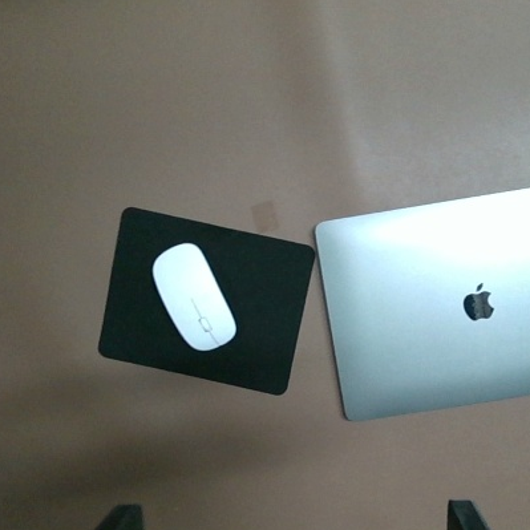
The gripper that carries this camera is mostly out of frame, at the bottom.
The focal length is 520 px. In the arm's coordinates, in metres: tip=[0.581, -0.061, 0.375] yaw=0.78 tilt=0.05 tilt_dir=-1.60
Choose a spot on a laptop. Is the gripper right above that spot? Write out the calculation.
Laptop: at (484, 299)
Going straight down, the gripper lands at: (334, 334)
Offset right in the picture ~ 0.153 m
Offset up in the picture ~ 0.035 m
Picture right, in the arm's axes = (cos(yaw), sin(yaw)) = (cos(0.78), sin(0.78)) = (0.711, 0.703)
Picture up, in the arm's axes = (-sin(yaw), cos(yaw)) = (-0.703, 0.711)
Move = offset right * picture right + offset up * picture up = 0.153 * (0.711, 0.703) + 0.035 * (-0.703, 0.711) = (0.084, 0.132) m
Target = tip + move = (0.581, -0.061) + (0.084, 0.132) = (0.665, 0.071) m
Length of the move = sqrt(0.084**2 + 0.132**2) = 0.156 m
Lined up (within 0.02 m)? 0.156 >= 0.02, so no
